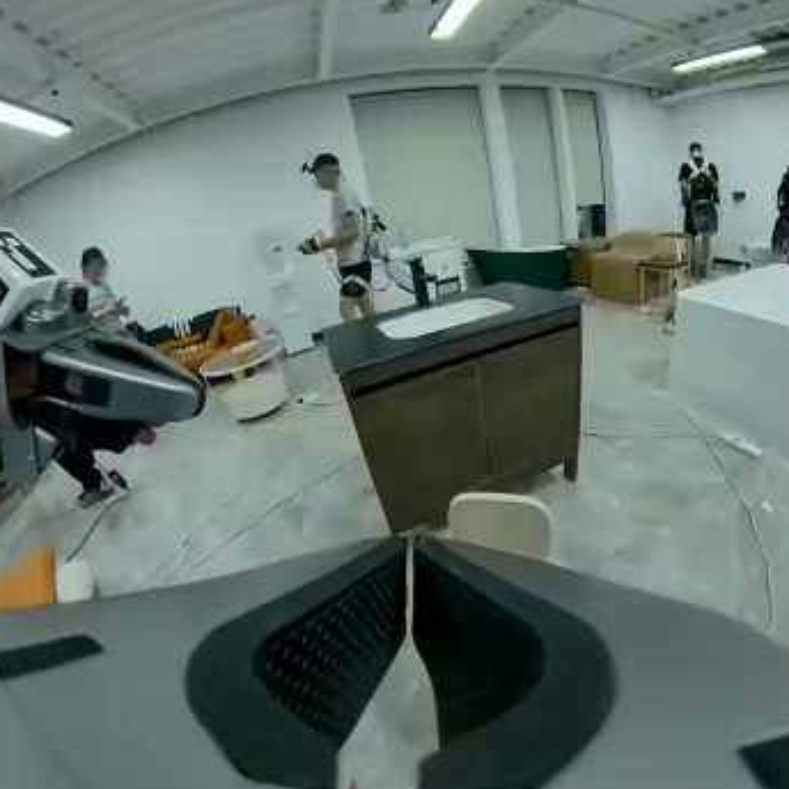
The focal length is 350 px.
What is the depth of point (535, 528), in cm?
55.0
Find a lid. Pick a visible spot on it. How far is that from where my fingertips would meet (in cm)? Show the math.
Where the fingertips would meet: at (392, 538), depth ≈ 10.7 cm
Lid: at (501, 526), depth ≈ 57.6 cm
Ahead = object depth - fingertip depth = 57.6 - 10.7 = 46.9 cm
Right of the fingertips ≈ 16.0 cm
Down from the fingertips ≈ 21.5 cm
Straight-line distance = √(ahead² + right² + down²) = √(46.9² + 16.0² + 21.5²) = 54.0 cm
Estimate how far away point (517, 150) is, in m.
3.85
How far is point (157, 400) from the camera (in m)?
0.19
